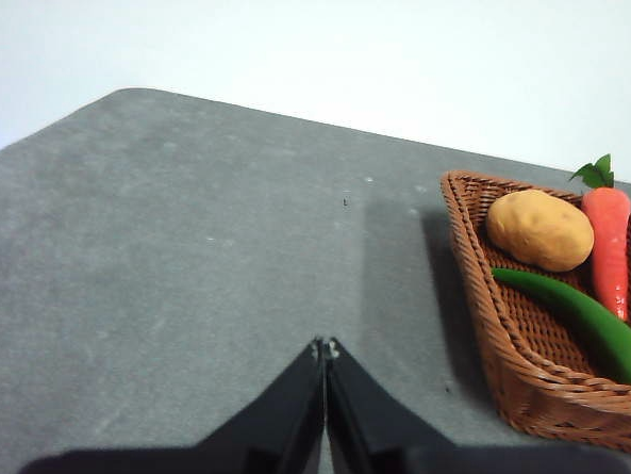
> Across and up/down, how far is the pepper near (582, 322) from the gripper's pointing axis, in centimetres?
18.1 centimetres to the right, 9.1 centimetres down
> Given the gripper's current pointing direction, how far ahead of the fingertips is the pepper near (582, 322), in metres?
0.189 metres
